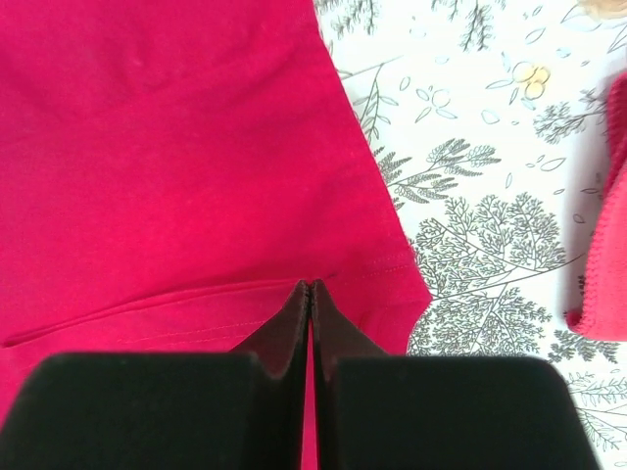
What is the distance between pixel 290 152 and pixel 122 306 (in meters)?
0.120

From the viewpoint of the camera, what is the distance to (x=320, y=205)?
18.4cm

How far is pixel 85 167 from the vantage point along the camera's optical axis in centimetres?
17.9

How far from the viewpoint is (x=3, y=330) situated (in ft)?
0.682

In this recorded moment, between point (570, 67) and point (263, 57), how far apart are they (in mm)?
134

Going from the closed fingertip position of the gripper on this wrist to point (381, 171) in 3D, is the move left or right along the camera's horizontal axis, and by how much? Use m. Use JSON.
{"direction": "right", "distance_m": 0.033}

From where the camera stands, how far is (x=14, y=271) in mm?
196

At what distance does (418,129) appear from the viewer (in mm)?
175

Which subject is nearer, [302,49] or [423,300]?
[302,49]

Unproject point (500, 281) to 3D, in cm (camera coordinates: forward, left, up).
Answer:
(19.8, -9.7, -2.2)

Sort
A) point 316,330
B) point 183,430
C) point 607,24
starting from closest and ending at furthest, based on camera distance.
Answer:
point 183,430 < point 316,330 < point 607,24

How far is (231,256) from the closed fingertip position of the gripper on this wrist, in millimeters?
59

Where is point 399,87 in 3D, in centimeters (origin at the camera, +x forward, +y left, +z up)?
(16.9, -3.8, 6.7)

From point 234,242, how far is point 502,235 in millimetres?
133

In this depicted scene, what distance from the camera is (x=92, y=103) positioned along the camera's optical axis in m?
0.170

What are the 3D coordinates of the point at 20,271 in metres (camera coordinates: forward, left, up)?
(0.196, 0.152, -0.017)

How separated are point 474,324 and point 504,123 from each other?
4.09 inches

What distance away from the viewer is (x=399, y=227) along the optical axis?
187 millimetres

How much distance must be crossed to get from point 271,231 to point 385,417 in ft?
0.527

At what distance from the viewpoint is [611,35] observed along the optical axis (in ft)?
0.530

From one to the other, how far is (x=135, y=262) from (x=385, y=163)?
0.437 ft

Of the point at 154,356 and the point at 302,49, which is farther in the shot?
the point at 302,49

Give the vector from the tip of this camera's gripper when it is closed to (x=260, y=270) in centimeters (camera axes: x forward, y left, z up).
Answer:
(4.6, 2.6, 0.3)

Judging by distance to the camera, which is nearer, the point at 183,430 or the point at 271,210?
the point at 183,430

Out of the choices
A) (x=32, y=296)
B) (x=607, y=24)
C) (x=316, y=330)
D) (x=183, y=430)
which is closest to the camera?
(x=183, y=430)

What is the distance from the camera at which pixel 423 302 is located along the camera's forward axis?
7.82 inches

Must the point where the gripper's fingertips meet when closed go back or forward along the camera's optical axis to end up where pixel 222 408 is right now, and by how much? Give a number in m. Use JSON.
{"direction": "back", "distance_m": 0.118}
